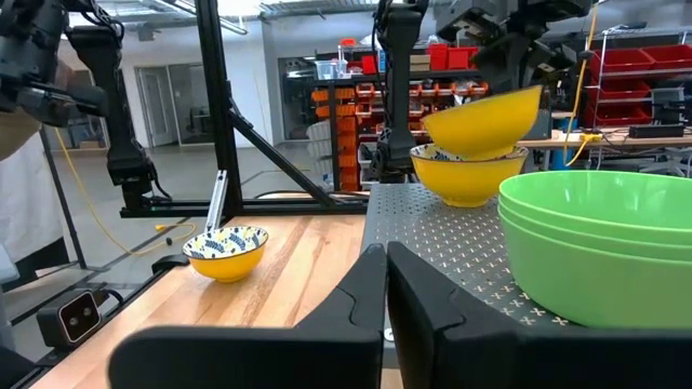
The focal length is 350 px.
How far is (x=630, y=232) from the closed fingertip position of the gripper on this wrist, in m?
0.11

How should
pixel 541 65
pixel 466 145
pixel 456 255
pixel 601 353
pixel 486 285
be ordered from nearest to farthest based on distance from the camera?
pixel 601 353
pixel 486 285
pixel 456 255
pixel 466 145
pixel 541 65

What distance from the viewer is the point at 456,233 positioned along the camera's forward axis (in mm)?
312

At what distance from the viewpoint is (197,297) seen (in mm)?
483

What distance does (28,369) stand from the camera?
1.175ft

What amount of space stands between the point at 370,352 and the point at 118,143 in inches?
35.51

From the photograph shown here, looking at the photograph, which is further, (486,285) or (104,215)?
(104,215)

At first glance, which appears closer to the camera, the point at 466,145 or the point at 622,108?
the point at 466,145

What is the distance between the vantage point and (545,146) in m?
2.25

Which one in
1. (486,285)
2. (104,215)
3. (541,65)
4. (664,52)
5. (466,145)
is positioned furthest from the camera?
(664,52)

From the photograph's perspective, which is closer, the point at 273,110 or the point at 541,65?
the point at 541,65

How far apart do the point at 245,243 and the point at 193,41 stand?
4883 millimetres

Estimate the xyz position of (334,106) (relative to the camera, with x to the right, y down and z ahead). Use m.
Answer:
(-0.108, -0.751, 2.926)

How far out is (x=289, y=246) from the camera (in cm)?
63.7

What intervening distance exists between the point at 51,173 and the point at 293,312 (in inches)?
107.26

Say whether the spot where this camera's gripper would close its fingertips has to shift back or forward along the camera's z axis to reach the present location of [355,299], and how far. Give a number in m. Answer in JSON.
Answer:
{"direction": "back", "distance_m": 0.041}

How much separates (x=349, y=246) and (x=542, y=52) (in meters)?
0.41

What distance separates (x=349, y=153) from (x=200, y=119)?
2.67m

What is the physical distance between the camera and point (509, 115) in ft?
1.12

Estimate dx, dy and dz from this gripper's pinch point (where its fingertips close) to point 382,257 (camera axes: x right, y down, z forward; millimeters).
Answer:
(-2, -3, -19)

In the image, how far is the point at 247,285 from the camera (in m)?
0.51

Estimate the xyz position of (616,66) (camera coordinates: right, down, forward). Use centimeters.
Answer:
(299.7, -144.6, 385.5)

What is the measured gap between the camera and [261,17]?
471.0 centimetres

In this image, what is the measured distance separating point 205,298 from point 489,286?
15.51 inches

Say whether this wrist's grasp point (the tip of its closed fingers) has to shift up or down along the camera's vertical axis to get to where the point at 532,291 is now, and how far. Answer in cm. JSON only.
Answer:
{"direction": "down", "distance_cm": 3.4}

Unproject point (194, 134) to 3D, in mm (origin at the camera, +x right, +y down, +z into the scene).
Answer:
(-2072, -834, 4708)

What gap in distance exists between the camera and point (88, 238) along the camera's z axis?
2.96 meters
